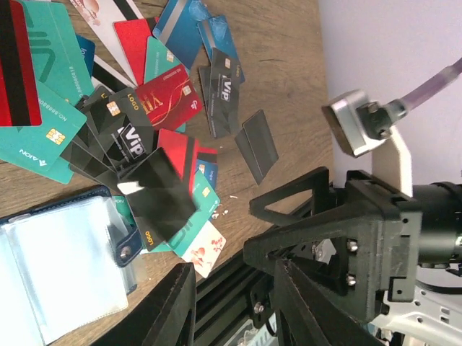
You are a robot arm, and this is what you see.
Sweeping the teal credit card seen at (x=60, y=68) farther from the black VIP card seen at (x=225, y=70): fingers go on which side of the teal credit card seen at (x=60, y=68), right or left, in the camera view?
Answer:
Right.
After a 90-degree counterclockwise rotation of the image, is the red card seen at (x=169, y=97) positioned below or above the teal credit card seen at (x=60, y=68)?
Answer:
Above.
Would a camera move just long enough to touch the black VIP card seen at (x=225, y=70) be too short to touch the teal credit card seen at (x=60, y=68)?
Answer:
No.
